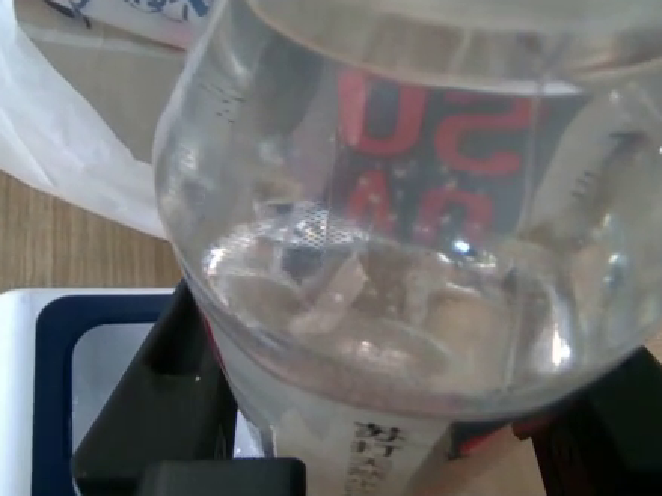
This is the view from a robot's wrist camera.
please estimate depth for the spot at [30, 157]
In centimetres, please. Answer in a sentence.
The camera is separated from the spot at [30, 157] by 19.8cm.
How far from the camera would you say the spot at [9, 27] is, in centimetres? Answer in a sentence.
Looking through the camera, the spot at [9, 27] is about 17.8cm away.
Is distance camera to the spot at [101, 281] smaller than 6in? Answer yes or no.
no
